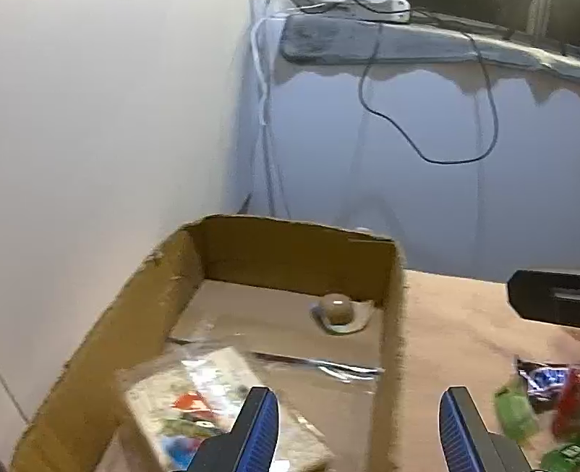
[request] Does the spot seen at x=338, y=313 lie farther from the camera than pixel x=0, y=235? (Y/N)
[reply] Y
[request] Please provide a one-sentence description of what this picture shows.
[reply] A gripper is positioned over a table beside a pale wall, with an open cardboard box containing a plastic-wrapped packet and a small round brown item, and several colourful items lying to the right.
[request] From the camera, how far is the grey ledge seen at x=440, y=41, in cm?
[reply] 63.3 cm, roughly.
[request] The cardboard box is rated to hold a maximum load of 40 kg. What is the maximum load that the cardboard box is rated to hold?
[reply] The cardboard box is rated to hold a maximum load of 40 kg.
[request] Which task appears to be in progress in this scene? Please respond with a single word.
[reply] Packing
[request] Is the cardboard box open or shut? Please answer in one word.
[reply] Open
